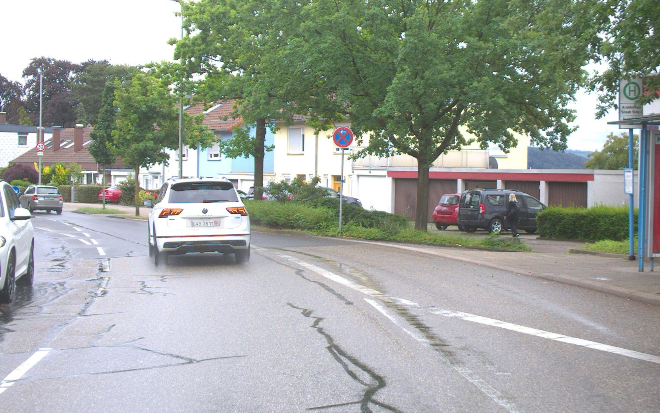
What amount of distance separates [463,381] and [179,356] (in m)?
2.73

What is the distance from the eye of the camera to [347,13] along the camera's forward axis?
3193cm

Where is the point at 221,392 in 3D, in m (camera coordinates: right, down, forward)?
(-0.79, 1.41, 8.79)

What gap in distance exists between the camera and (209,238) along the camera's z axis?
2119 cm

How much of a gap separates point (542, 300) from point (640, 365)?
16.2ft

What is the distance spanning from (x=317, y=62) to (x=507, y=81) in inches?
213

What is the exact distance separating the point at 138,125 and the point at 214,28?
15.8m

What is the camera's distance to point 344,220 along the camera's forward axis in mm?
33281

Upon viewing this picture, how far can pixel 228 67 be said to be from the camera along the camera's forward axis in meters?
43.8

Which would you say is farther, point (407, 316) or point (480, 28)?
point (480, 28)

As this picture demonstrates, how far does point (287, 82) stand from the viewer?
3557cm

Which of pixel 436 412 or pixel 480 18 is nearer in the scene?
pixel 436 412

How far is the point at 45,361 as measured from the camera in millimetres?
10441

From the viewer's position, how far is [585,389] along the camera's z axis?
8.69 metres

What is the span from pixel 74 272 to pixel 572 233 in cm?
2261

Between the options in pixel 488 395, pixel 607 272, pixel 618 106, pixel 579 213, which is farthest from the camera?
pixel 579 213

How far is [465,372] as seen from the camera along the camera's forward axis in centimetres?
950

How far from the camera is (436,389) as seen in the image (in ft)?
28.8

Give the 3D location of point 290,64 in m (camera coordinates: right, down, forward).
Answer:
(-1.07, -3.92, 33.81)

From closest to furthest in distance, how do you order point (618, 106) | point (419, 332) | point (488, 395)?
1. point (488, 395)
2. point (419, 332)
3. point (618, 106)

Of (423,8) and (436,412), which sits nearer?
(436,412)

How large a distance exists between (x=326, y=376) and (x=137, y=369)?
67.9 inches

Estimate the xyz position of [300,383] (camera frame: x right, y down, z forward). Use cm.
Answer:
(-21, 138, 908)
